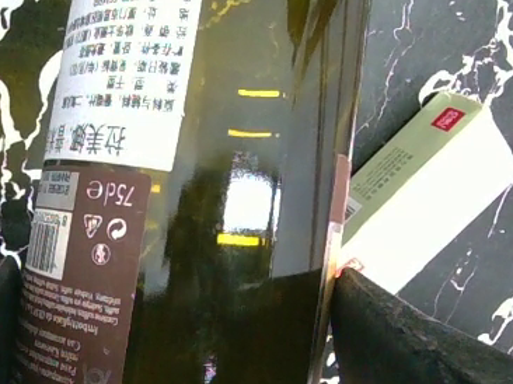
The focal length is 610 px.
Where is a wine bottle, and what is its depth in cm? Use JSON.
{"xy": [191, 201], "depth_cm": 11.1}
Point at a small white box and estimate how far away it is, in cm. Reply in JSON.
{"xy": [439, 173], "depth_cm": 28.7}
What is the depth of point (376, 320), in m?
0.109
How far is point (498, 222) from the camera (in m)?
0.375
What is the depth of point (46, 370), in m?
0.116
